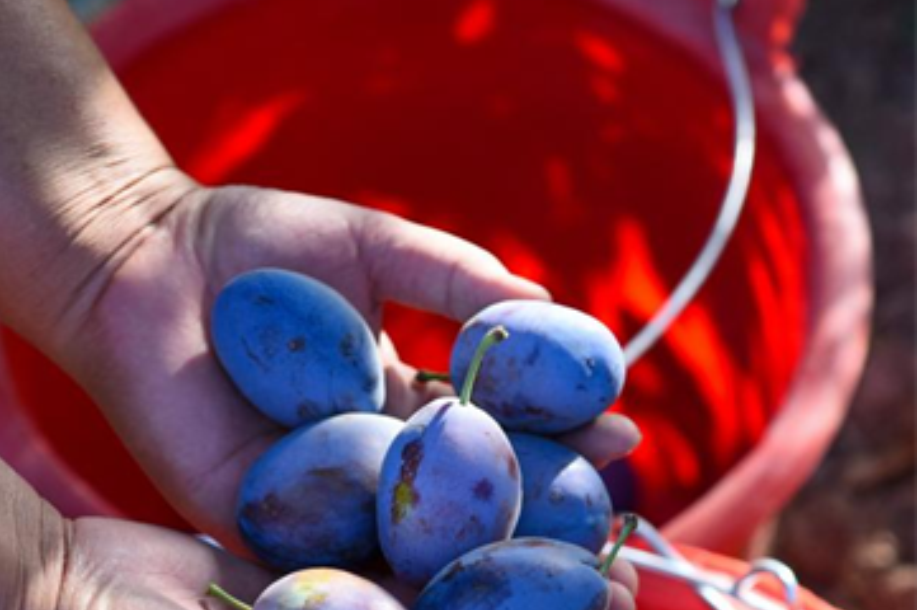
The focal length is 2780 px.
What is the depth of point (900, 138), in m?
1.220
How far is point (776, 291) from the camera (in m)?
0.937
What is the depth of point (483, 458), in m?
0.701
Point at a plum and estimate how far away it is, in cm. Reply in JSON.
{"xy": [445, 486], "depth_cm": 70.1}
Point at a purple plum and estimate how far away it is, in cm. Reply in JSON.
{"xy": [542, 367], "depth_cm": 73.7}
